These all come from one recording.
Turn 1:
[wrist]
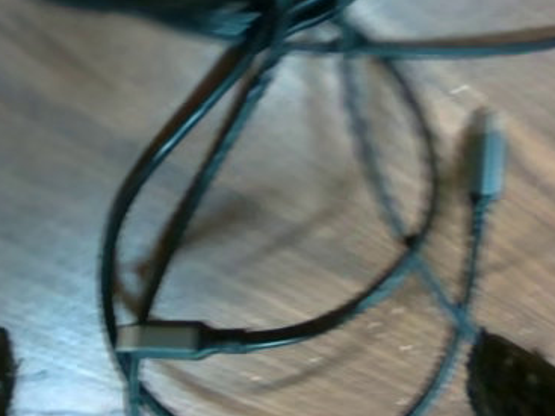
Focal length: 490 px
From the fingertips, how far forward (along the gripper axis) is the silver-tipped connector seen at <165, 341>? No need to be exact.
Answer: 0.06 m more.
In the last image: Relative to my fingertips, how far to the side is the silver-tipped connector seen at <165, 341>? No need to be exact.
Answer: For the silver-tipped connector seen at <165, 341>: 0.03 m left.
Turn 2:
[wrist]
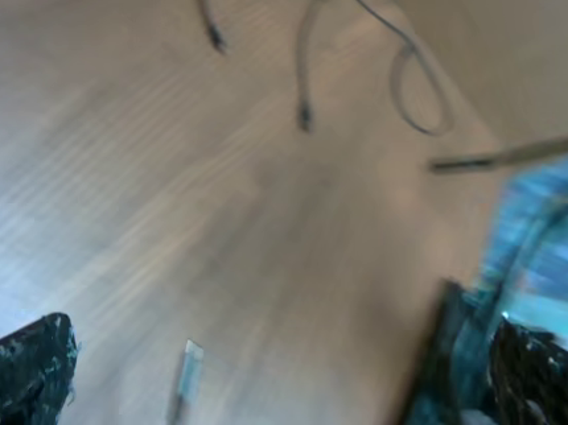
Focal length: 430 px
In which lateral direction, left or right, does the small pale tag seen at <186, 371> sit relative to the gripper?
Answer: Looks like left.
